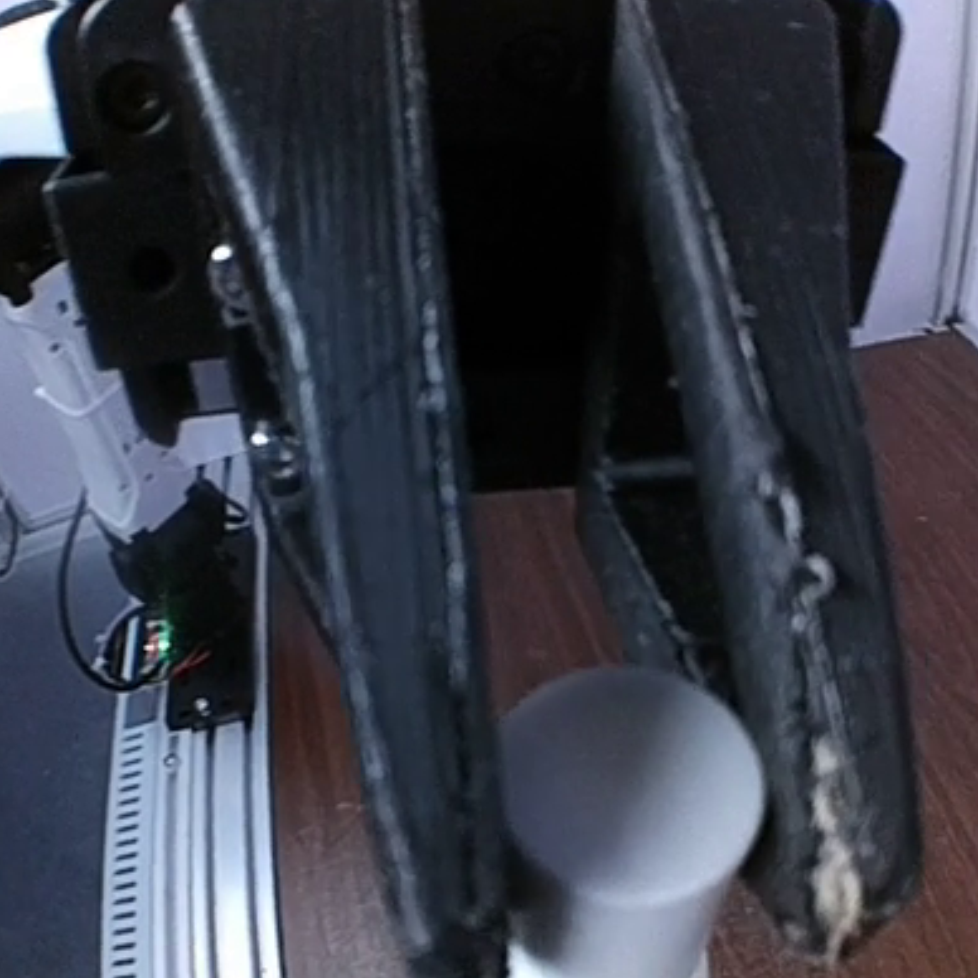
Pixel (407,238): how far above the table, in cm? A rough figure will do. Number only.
44
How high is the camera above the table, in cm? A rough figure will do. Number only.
47
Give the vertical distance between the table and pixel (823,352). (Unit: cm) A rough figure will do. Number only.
44
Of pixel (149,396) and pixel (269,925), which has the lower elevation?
pixel (269,925)
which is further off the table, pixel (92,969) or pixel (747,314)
pixel (747,314)
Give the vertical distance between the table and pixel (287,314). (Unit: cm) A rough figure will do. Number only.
44
